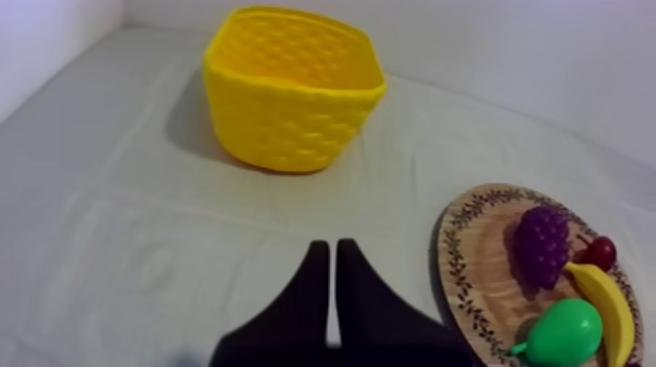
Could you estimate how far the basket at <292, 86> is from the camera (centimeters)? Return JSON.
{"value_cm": 33.4}
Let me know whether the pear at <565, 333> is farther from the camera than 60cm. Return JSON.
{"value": false}
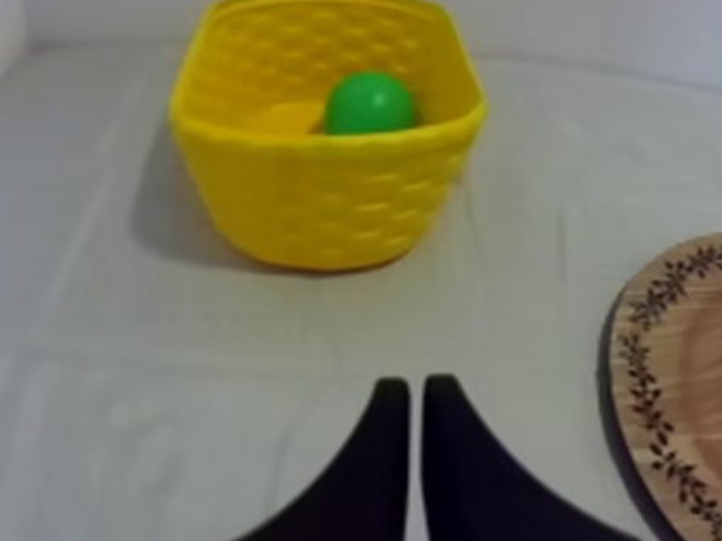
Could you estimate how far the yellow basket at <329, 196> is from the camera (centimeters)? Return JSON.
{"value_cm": 38.9}
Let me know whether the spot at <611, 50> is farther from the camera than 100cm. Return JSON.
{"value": false}
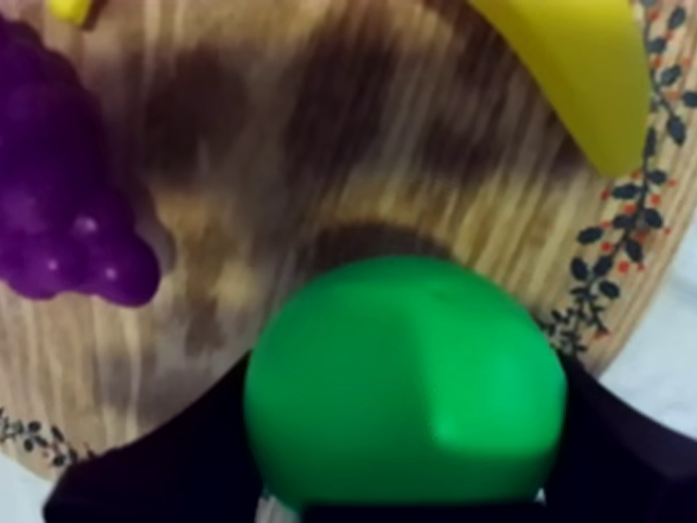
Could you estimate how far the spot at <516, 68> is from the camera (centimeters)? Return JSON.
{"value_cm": 14.2}
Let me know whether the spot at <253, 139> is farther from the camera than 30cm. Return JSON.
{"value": false}
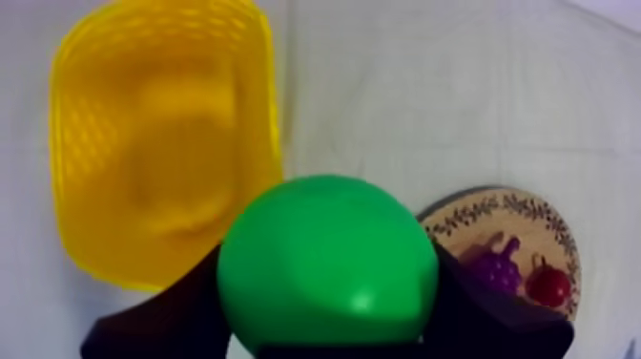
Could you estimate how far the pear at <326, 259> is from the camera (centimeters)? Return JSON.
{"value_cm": 9.2}
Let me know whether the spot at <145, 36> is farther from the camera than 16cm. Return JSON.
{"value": true}
